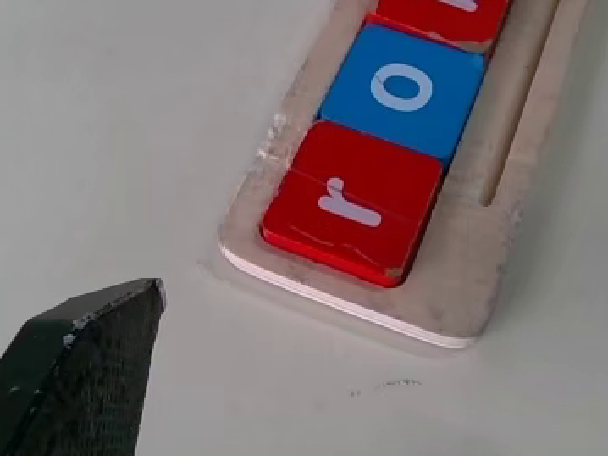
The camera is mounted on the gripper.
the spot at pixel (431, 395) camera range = 13.3 centimetres
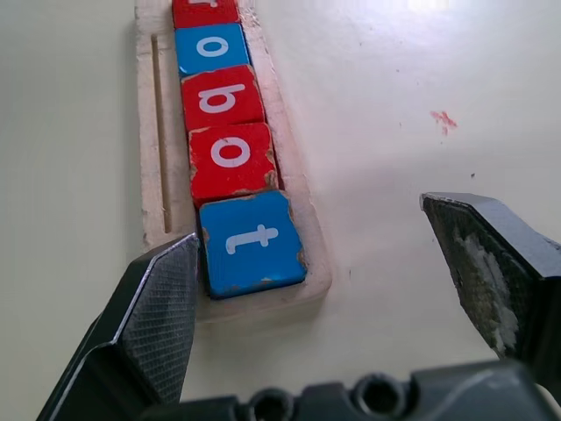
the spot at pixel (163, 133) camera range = 13.6 centimetres
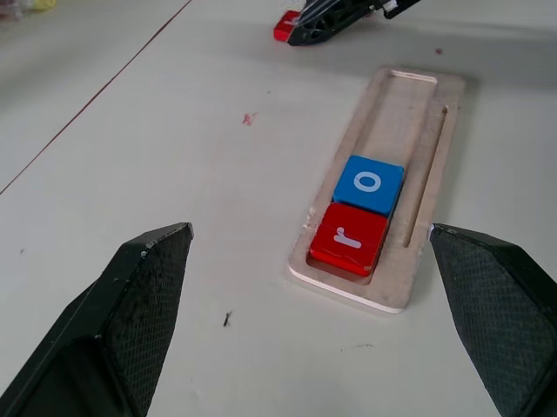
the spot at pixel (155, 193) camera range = 20.2 centimetres
